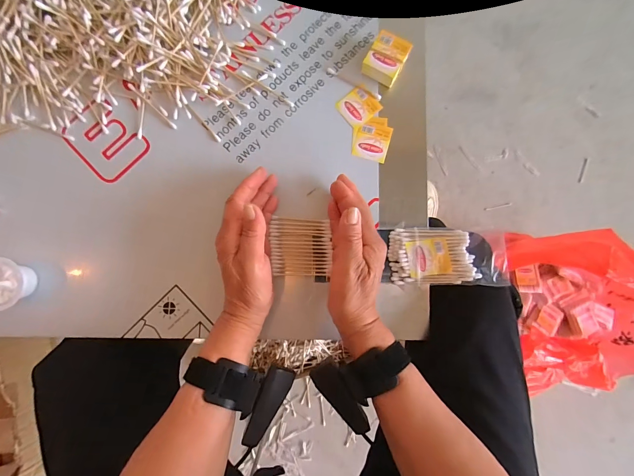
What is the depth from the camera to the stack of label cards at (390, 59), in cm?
35.6
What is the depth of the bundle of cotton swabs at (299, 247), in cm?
35.3
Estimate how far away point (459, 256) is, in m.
0.324
